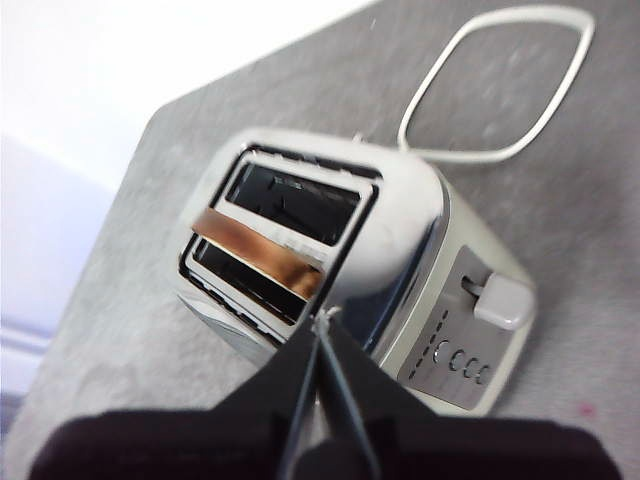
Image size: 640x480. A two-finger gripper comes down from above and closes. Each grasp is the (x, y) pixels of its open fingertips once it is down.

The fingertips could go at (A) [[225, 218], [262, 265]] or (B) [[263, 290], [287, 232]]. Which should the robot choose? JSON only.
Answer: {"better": "B", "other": "finger_hits_object"}

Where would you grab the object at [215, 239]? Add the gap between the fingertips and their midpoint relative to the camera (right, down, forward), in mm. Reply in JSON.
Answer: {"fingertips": [[242, 278], [275, 221]], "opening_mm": 42, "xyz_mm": [-45, 8, 292]}

